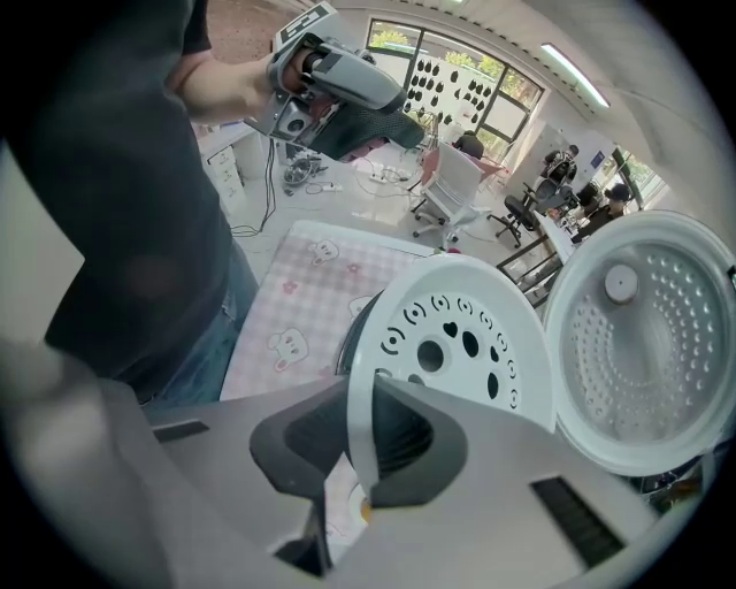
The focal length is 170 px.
How far away from the viewer does the spot at pixel column 282, row 297 sit?
I'd estimate 0.38 m.
Locate the steamer tray with one point.
column 460, row 335
